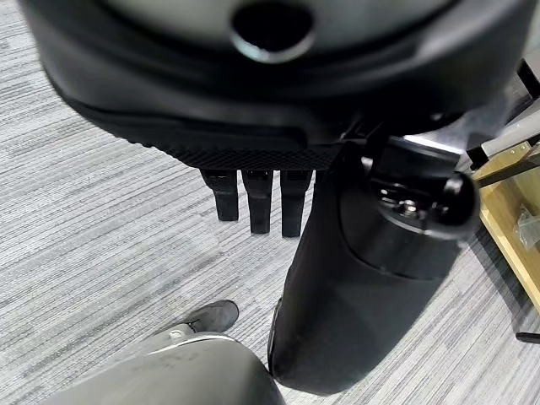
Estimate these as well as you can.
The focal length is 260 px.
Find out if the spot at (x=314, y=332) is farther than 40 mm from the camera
yes

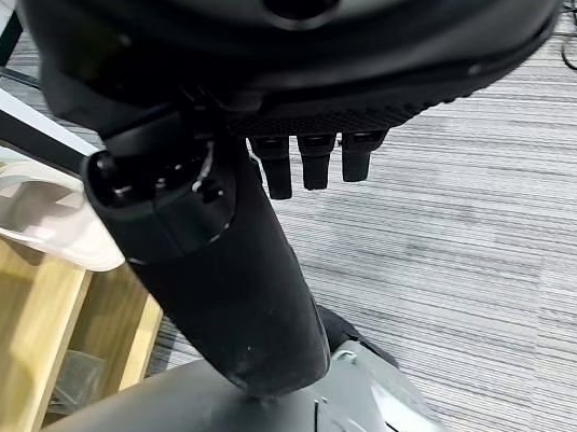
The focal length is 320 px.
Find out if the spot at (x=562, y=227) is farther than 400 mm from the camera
yes

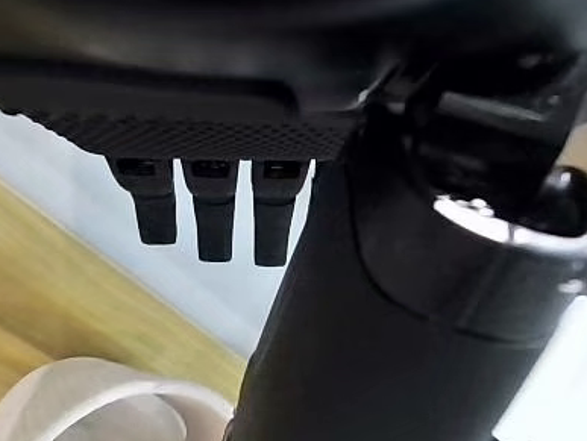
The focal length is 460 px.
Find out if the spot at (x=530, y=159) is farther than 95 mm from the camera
no

